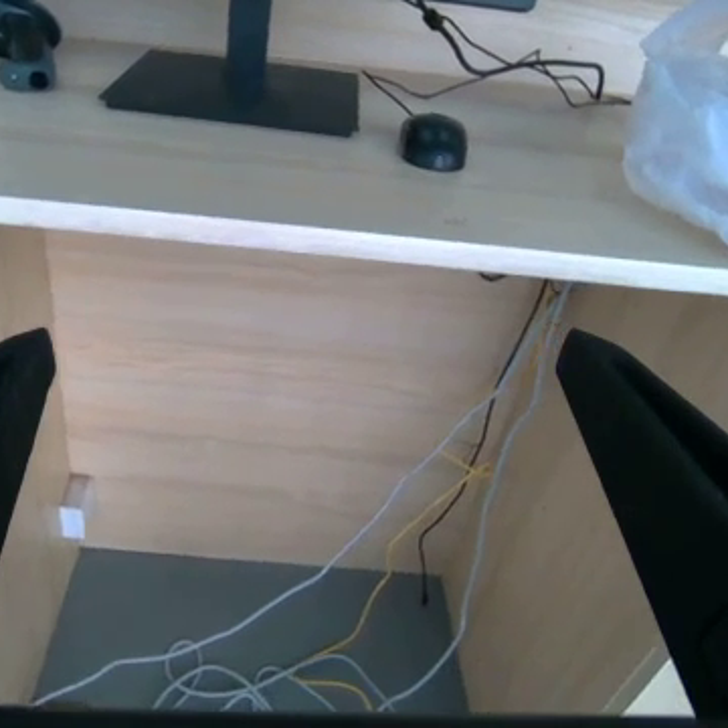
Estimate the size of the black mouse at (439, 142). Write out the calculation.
Actual span ≈ 4.8 cm
Edge pixels: (399, 142), (466, 142)
Span in the image = 466 − 399 = 67 px
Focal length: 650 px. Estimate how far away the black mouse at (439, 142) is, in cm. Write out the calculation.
Distance from the camera = focal length × actual span / span in the image = 650 × 4.8 / 67 = 46.6 cm
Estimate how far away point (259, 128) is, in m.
0.507
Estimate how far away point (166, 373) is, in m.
0.959
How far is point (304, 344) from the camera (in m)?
0.924
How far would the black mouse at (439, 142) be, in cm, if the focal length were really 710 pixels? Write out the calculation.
Distance from the camera = focal length × actual span / span in the image = 710 × 4.8 / 67 = 50.9 cm
